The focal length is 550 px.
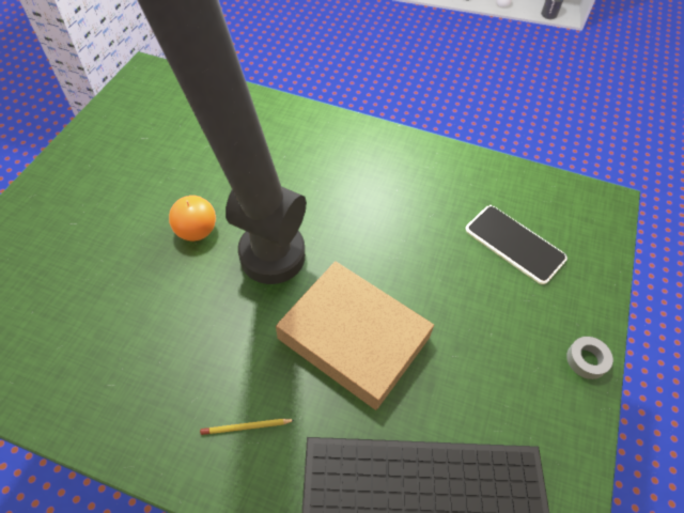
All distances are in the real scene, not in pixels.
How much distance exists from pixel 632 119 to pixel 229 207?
1.805 metres

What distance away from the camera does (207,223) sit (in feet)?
2.839

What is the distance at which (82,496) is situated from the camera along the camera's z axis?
1256mm

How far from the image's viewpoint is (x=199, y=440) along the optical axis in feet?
2.367

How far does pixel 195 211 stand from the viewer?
2.799ft

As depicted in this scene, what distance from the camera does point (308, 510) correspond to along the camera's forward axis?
0.666 metres

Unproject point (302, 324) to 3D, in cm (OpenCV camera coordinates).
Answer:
(-5.4, 9.5, 77.4)

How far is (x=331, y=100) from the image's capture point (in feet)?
6.662

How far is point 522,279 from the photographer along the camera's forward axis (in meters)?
0.876

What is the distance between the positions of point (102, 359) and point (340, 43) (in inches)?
70.47

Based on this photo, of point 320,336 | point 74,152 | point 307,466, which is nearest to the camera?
point 307,466

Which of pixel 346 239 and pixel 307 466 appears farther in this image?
pixel 346 239

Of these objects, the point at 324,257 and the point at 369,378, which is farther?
the point at 324,257

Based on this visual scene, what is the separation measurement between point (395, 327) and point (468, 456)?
191mm

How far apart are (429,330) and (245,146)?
1.189 ft

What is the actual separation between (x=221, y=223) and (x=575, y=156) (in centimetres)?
143.7

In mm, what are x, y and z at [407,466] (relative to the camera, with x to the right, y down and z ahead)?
(82, 263, 695)

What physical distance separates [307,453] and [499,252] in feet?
1.437

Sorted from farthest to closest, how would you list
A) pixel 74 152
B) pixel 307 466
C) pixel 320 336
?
pixel 74 152
pixel 320 336
pixel 307 466

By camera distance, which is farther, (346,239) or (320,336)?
(346,239)

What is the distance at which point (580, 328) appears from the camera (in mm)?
830

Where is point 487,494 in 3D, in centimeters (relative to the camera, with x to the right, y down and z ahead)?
(17.9, 29.1, 67.9)

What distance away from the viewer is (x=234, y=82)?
0.519m
